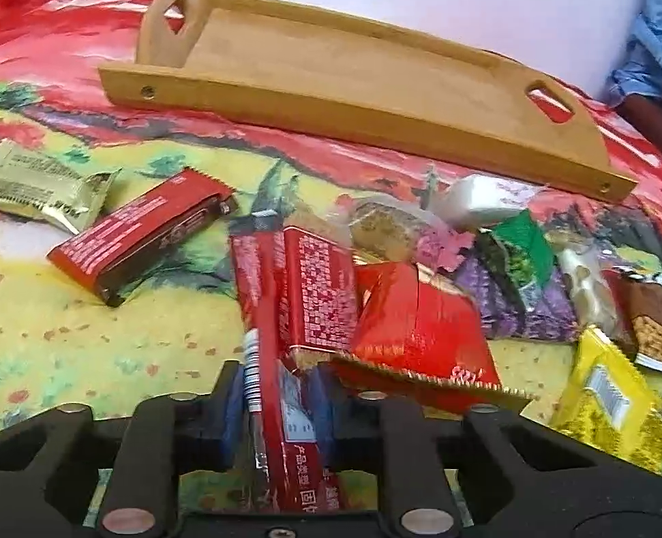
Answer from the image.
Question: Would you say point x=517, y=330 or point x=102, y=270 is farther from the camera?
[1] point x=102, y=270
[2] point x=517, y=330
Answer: [2]

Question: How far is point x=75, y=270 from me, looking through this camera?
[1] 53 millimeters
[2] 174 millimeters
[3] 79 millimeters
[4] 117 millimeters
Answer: [2]

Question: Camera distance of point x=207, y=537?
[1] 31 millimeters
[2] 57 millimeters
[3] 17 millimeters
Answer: [2]

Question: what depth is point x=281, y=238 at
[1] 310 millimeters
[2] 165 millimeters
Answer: [2]

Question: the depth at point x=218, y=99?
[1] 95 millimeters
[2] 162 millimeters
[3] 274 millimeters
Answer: [3]

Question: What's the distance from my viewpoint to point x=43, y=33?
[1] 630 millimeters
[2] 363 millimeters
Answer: [2]

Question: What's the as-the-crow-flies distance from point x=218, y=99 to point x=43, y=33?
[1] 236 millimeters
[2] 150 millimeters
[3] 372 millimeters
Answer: [1]

